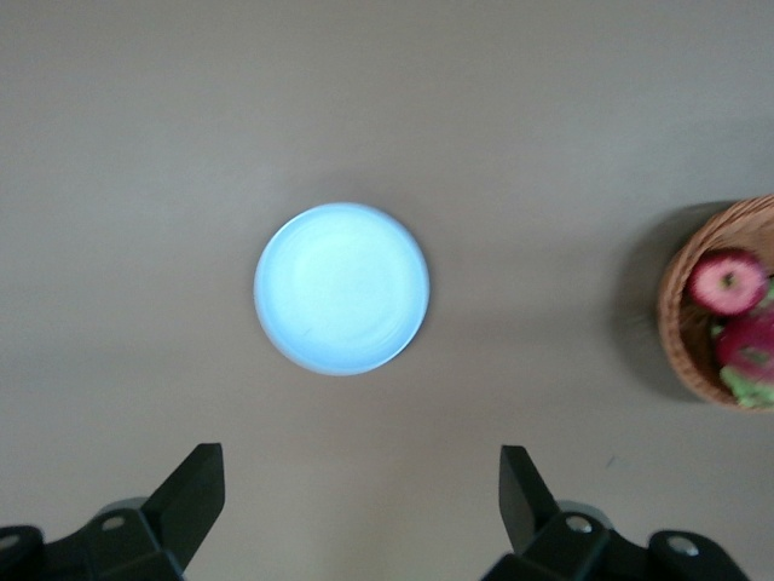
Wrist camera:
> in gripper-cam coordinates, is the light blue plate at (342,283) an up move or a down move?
Nudge it up.
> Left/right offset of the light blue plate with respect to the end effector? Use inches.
Approximately 1.9 in to the left.
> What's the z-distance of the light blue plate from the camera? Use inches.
About 22.2 in.
